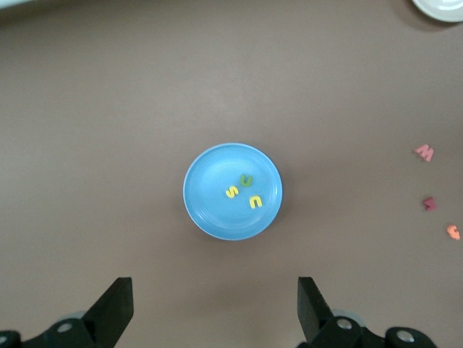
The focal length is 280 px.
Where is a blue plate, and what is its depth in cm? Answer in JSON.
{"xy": [228, 213], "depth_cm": 58.2}
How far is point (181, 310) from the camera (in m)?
0.622
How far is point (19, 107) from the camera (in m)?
0.553
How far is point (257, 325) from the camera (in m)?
0.629
